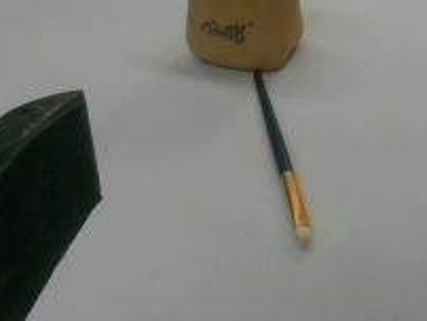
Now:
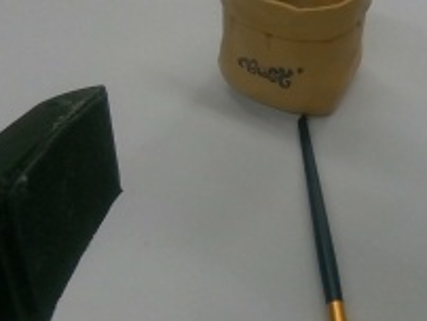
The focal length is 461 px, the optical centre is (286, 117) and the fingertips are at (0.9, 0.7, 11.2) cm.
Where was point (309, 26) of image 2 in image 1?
out of view
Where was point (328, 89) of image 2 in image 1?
[275, 43]
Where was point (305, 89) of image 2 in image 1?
[256, 43]
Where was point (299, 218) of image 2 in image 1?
[257, 142]
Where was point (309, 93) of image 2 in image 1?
[260, 48]
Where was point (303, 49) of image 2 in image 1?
[251, 3]
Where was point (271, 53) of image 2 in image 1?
[227, 12]
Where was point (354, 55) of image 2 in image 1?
[294, 15]
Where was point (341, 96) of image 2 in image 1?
[288, 56]
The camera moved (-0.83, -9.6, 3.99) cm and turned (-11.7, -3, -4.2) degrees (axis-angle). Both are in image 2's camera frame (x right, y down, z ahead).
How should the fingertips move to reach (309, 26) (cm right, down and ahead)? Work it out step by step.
Match in image 1: out of view, so can't triangulate
Depth ≈ 21.9 cm
Right of the camera = (x - centre x) · depth / focal length = (309 - 286) · 21.9 / 461 = 1.1 cm
Down from the camera = (y - centre y) · depth / focal length = (26 - 117) · 21.9 / 461 = -4.3 cm
Offset = (right, down, depth) - fingertips = (1.1, -4.3, 21.9) - (0.9, 0.7, 11.2) = (0.2, -5.0, 10.7) cm
If I closed now, would that point be between the fingertips? no
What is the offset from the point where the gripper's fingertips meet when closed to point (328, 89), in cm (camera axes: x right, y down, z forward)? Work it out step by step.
Match in image 1: (275, 43)
Lens distortion: small
Corrected for the turn = (275, 43) rotated by (11.7, 3, 4.2) degrees = (309, -58)
Parallax in y = -58 - 89 = -147 px
Pixels from centre = -58 - 117 = -175 px
Depth = (focal length · move down - pixels from centre · move ahead) / parallax = (461 · (-9.6) - (-175) · 3.99) / (-147) = (-4425.6 - (-698.25)) / (-147) = -3727.35 / (-147) = 25.4 cm
Right of the camera = (x - centre x) · depth / focal length = (328 - 286) · 25.4 / 461 = 2.3 cm
Down from the camera = (y - centre y) · depth / focal length = (89 - 117) · 25.4 / 461 = -1.5 cm
Offset = (right, down, depth) - fingertips = (2.3, -1.5, 25.4) - (0.9, 0.7, 11.2) = (1.4, -2.2, 14.2) cm
If I closed now, would that point be between the fingertips? no
